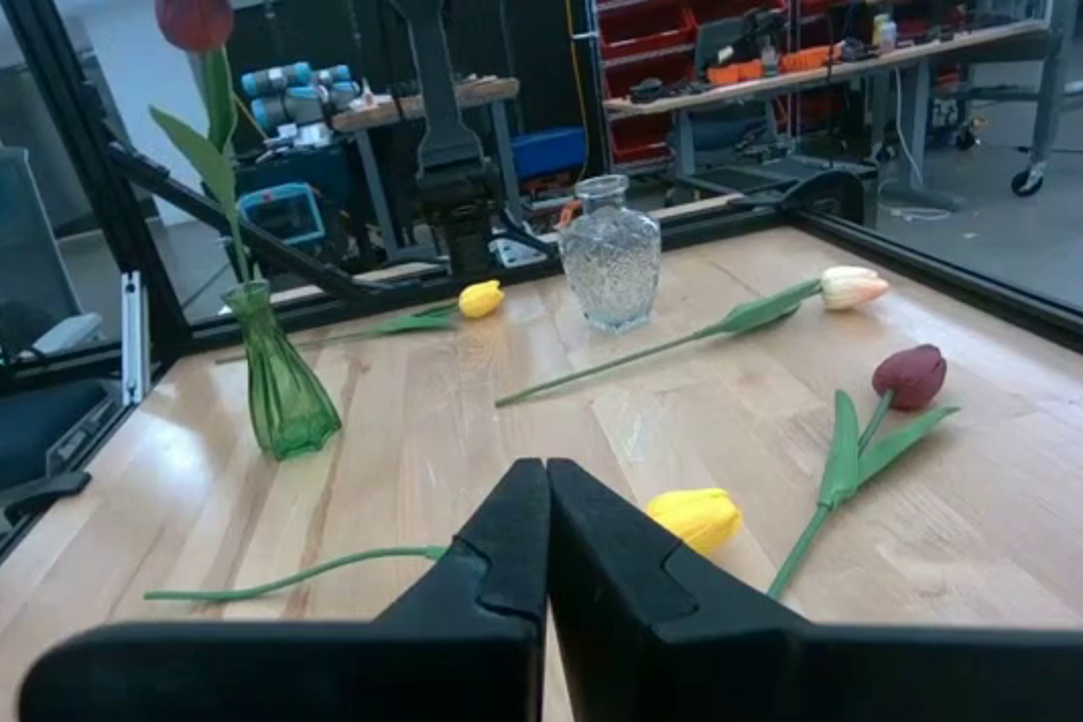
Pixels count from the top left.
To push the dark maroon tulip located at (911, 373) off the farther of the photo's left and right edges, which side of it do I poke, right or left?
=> right
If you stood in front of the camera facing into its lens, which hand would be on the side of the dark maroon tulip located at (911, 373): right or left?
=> left
